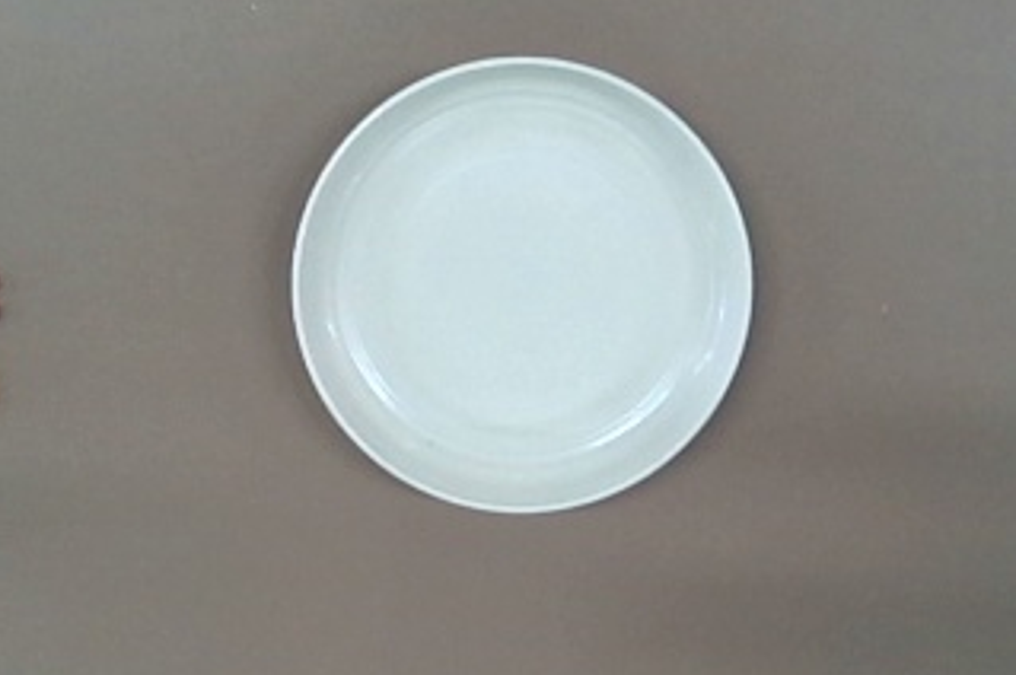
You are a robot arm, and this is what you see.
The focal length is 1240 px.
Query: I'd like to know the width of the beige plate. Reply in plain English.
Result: The span of the beige plate from edge to edge is 0.199 metres.
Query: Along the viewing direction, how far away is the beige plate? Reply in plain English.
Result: The z-distance from the camera to the beige plate is 0.552 metres.
